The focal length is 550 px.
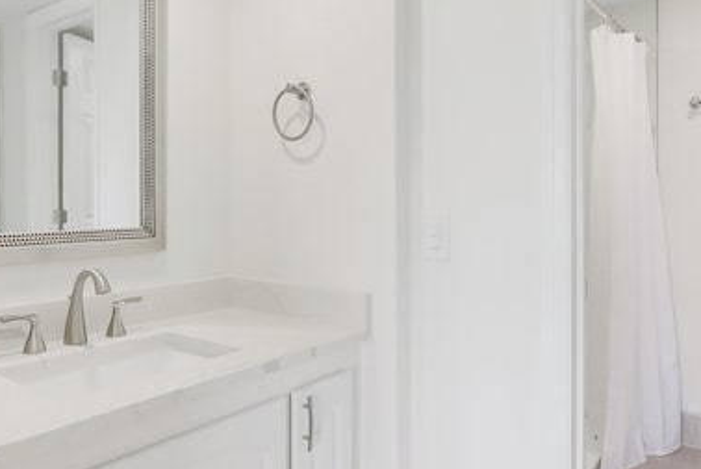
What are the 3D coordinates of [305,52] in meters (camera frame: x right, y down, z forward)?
(-0.15, -0.59, 1.75)

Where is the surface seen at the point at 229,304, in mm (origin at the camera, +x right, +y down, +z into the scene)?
(-433, 248, 1987)

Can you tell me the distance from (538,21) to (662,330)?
1840 millimetres

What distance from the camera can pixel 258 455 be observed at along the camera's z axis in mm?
1347

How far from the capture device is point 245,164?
1.95 metres

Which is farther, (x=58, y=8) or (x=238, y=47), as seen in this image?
(x=238, y=47)

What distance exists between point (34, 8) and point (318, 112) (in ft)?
2.72

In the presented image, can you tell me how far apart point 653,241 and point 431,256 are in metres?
1.43

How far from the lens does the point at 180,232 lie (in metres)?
1.85

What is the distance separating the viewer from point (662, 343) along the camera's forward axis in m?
2.58

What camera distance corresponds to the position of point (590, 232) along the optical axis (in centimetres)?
247

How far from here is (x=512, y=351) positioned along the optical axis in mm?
1491

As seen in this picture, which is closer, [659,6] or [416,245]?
[416,245]

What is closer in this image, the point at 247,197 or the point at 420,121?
the point at 420,121

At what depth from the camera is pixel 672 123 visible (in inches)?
105

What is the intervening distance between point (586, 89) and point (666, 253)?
2.89 ft

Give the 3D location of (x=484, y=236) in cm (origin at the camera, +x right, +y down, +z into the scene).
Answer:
(38, 0, 152)

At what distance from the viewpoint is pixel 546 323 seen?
1418 mm

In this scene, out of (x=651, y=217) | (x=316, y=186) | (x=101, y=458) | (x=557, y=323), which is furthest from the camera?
(x=651, y=217)

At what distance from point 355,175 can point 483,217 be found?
0.40 meters

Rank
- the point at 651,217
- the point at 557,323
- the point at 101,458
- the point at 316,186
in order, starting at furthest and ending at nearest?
the point at 651,217 → the point at 316,186 → the point at 557,323 → the point at 101,458

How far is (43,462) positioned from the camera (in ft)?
3.24

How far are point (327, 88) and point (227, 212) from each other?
24.1 inches
